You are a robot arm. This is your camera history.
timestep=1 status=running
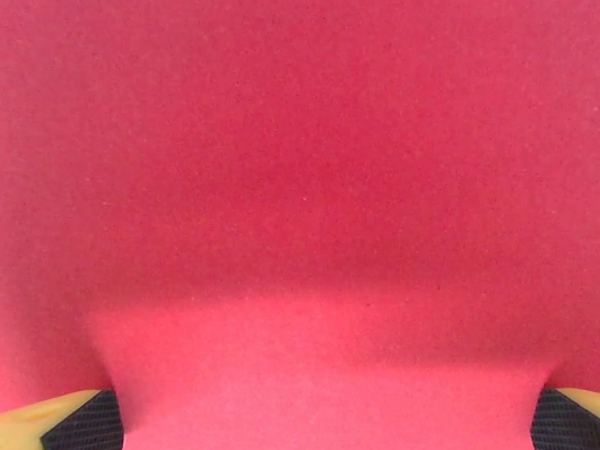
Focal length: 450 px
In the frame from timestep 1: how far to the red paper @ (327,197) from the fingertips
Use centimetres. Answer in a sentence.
The red paper @ (327,197) is 4.7 cm away.
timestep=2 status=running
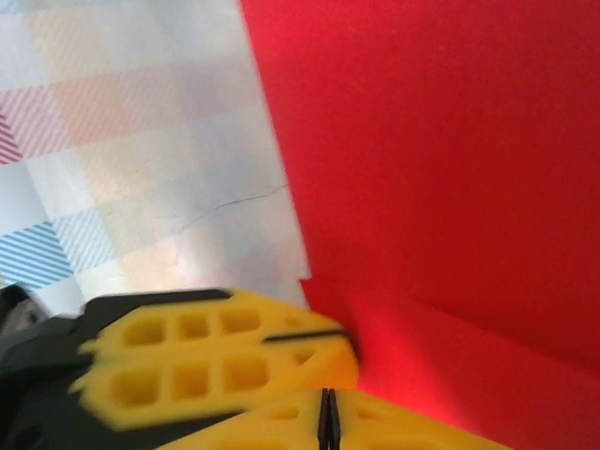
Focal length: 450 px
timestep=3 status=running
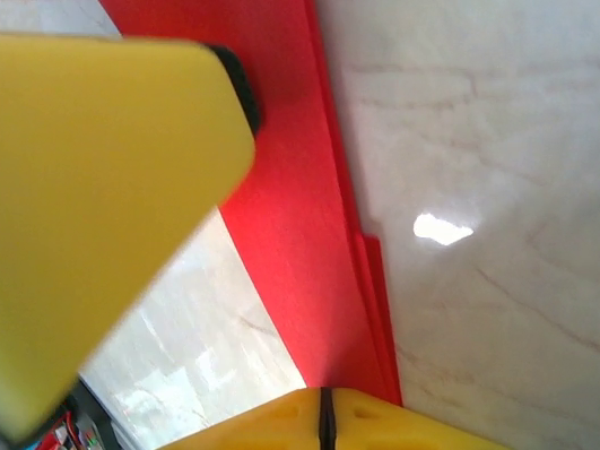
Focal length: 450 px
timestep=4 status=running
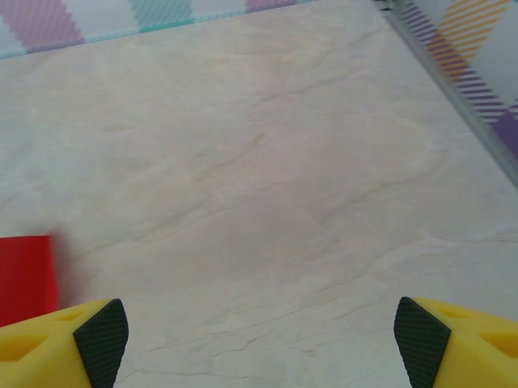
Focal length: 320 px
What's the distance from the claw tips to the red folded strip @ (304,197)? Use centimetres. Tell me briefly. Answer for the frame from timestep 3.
Something like 4.7 cm.
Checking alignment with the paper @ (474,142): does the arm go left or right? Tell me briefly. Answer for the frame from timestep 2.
Right.
